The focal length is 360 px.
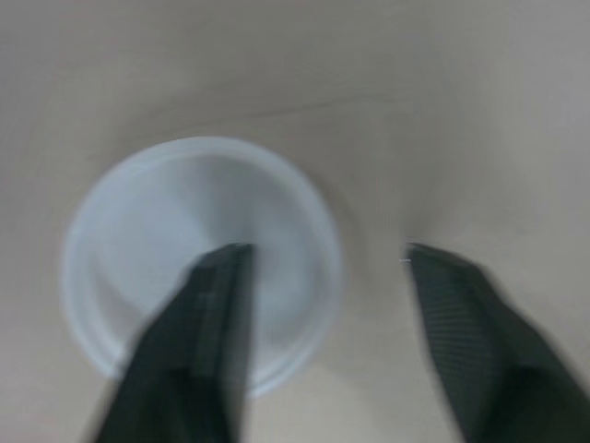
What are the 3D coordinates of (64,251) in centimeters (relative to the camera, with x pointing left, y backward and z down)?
(6.3, -9.8, 0.8)

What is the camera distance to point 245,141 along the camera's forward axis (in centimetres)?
9.5

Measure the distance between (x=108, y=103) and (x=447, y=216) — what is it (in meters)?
0.10

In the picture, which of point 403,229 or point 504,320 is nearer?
point 504,320

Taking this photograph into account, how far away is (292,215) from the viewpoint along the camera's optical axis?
0.317 ft

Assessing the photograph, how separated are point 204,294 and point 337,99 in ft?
0.20

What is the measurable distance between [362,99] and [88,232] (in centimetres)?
8.3

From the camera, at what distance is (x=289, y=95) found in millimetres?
96

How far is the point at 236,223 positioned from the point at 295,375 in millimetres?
42

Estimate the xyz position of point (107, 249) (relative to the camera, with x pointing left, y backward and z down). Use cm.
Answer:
(5.2, -9.9, 0.8)

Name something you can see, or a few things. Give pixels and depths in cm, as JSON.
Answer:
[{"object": "lid", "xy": [176, 213], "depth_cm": 9.8}]

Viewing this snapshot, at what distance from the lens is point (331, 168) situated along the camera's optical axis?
0.318 ft

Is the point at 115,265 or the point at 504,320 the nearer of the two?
the point at 504,320

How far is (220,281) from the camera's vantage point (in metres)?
0.07

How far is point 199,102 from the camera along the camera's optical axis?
0.10 meters

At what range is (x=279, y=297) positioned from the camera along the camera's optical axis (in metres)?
0.10

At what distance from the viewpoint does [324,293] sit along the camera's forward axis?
0.10m
